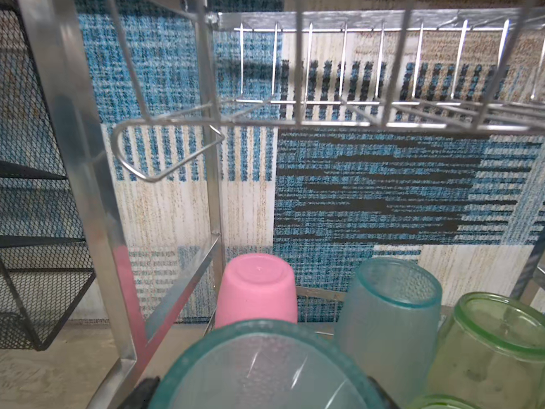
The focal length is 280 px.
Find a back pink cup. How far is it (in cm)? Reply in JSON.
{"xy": [257, 286], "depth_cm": 21.3}
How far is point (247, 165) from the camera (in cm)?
33.7
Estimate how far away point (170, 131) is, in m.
0.32
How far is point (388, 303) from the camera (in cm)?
19.0
